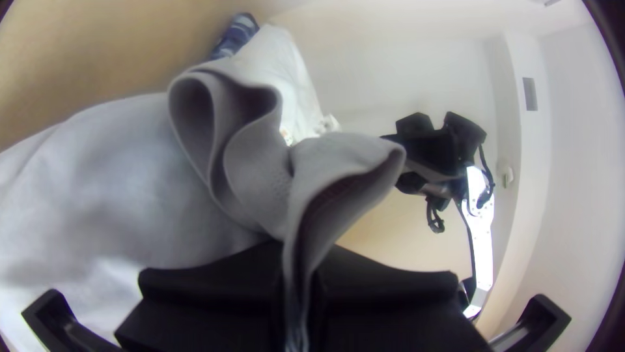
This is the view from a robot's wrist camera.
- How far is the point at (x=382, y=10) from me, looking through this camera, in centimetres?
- About 74.1 cm
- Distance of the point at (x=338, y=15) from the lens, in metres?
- About 0.801 m
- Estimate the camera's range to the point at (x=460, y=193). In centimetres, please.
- About 24.4 cm
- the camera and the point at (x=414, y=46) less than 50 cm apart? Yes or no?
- No
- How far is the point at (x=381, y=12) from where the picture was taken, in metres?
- About 0.764 m
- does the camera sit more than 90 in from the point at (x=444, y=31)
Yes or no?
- No
